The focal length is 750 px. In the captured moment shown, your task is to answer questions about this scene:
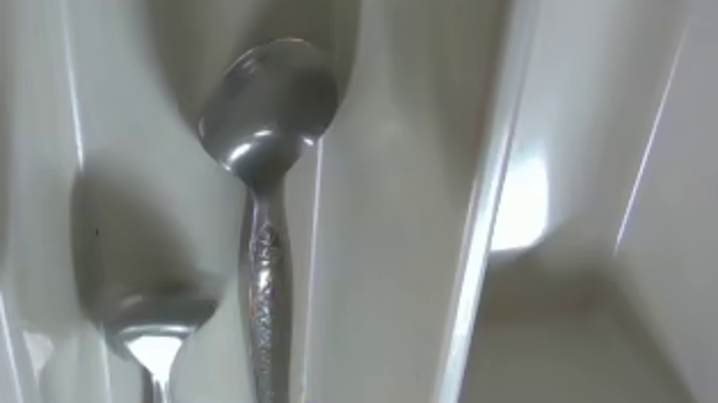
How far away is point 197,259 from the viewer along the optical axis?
16.7 cm

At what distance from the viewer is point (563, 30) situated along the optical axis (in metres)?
0.166

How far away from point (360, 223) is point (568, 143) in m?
0.058

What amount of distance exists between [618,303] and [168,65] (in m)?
0.135

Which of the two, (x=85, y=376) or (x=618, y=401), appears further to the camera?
(x=618, y=401)

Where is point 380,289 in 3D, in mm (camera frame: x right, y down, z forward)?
(4, 18, 157)

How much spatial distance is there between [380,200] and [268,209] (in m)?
0.027

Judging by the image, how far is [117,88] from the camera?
14.1cm

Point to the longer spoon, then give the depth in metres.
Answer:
[264,227], 0.165 metres

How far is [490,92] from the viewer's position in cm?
11.7

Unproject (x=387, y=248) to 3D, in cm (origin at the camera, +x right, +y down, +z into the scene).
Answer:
(0.5, 0.9, 15.1)

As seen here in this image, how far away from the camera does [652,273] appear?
0.198 metres

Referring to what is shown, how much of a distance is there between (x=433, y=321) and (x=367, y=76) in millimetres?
49

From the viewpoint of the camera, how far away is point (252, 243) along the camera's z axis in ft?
0.547

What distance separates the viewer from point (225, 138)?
0.477ft

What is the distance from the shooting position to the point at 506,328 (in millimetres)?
205

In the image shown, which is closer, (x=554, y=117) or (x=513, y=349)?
(x=554, y=117)

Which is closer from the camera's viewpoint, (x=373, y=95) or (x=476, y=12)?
(x=476, y=12)
